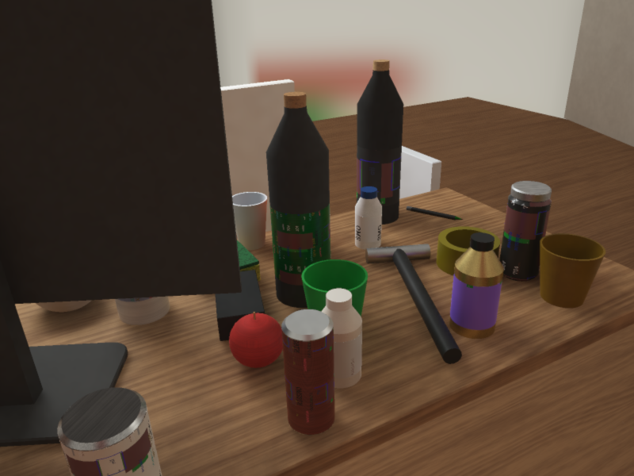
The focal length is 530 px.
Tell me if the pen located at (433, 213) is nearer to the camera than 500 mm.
no

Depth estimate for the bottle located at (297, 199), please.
The bottle located at (297, 199) sits about 724 mm away.

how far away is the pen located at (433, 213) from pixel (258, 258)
Approximately 384 mm.

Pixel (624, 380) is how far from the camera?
About 1966 mm.

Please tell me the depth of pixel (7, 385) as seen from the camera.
Pixel (7, 385) sits about 604 mm away.

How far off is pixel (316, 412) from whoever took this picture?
I'd estimate 558 mm.

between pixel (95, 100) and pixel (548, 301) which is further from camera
Pixel (548, 301), I'd say.

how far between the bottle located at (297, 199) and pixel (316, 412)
~291 mm

